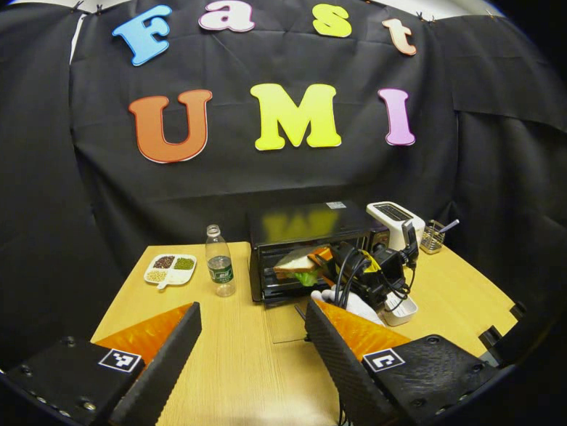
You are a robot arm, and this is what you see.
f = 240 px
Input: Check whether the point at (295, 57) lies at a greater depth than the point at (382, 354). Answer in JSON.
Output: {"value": true}
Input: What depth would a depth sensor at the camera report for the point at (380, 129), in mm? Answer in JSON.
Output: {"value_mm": 868}
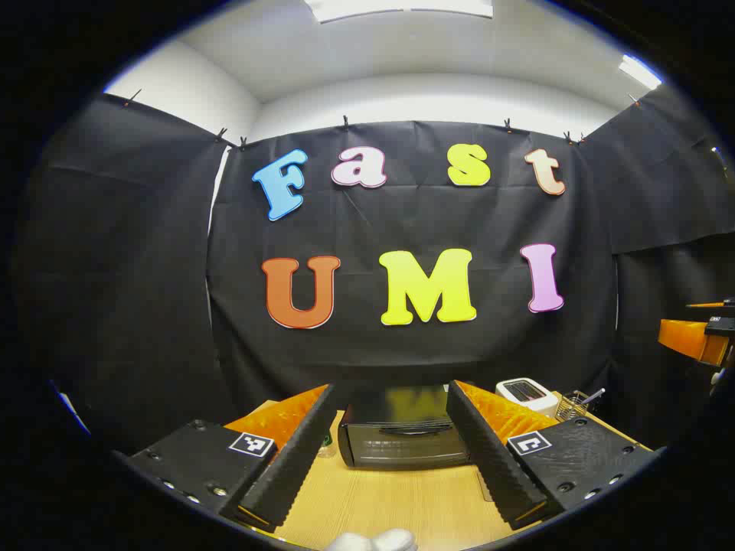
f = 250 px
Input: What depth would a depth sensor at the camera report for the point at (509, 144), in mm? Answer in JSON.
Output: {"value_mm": 824}
